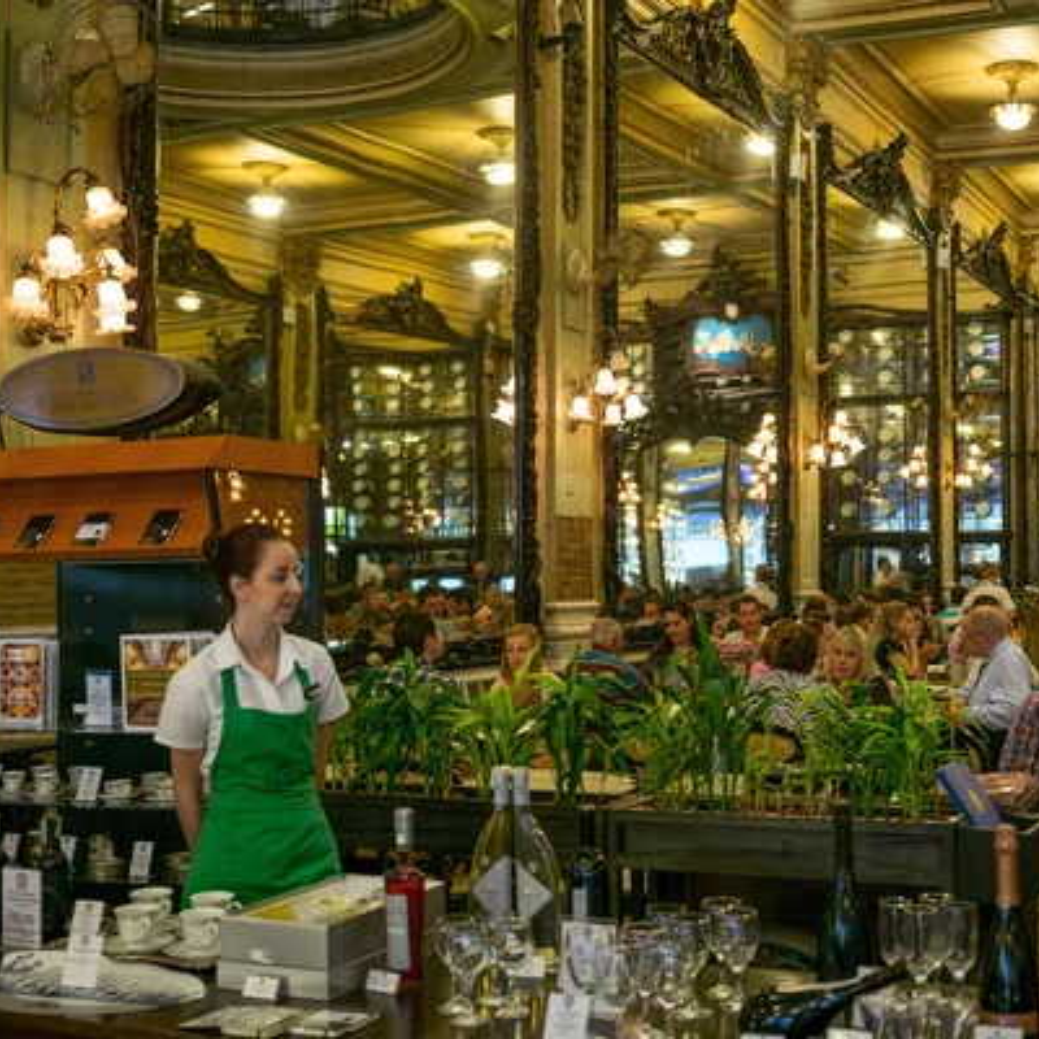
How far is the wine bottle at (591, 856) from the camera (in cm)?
268.4
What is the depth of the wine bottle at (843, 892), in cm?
251.8
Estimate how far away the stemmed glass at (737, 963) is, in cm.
234.8
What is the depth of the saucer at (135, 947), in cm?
281.2
